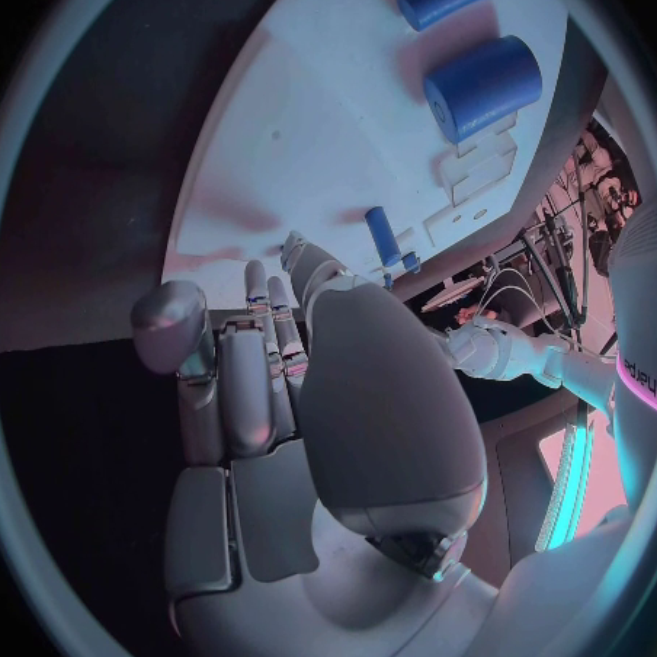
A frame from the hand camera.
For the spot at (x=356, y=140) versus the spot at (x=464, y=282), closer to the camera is the spot at (x=356, y=140).
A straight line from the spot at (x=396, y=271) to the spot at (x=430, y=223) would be 13.7cm long.
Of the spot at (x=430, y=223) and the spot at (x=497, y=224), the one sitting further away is the spot at (x=497, y=224).
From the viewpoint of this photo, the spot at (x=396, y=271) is 33.8cm away.
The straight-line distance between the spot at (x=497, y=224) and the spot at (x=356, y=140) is 40.4cm.
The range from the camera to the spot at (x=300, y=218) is 13.4cm.
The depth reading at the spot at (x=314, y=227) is 15.0cm.
